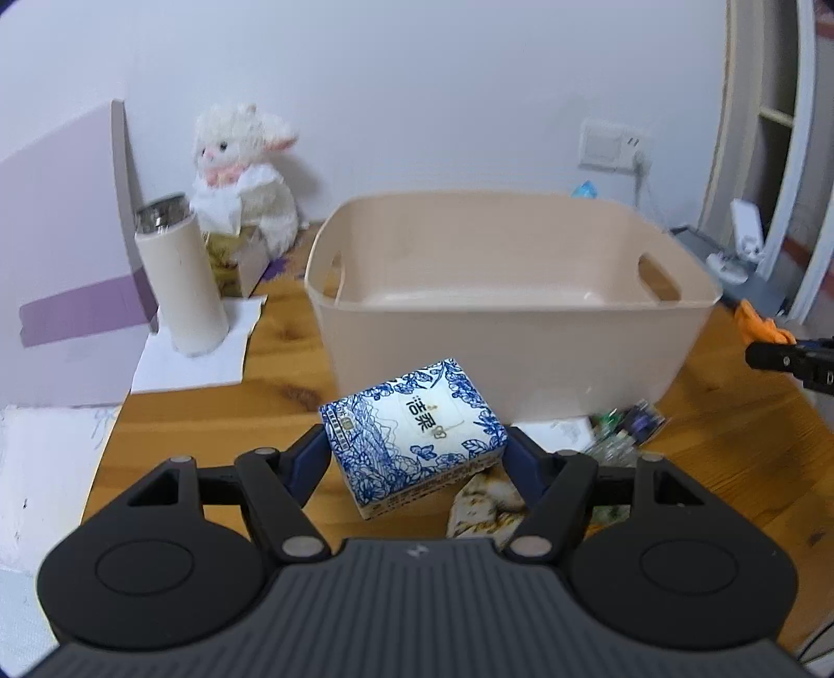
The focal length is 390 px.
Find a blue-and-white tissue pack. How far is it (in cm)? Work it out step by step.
Position in the image: (406, 436)
Endpoints: (339, 465), (485, 402)
Size in pixels = √((485 - 339)² + (465 - 402)²) = 159 px
Actual size ≈ 6.2 cm
Distance = focal length · actual size / size in pixels = 390 · 6.2 / 159 = 15.2 cm
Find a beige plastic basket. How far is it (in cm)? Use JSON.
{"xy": [568, 307], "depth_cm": 20.9}
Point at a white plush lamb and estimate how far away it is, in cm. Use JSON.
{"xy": [238, 189], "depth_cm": 43.0}
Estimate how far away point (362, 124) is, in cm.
53.6
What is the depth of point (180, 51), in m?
0.38
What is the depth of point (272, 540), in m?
0.06
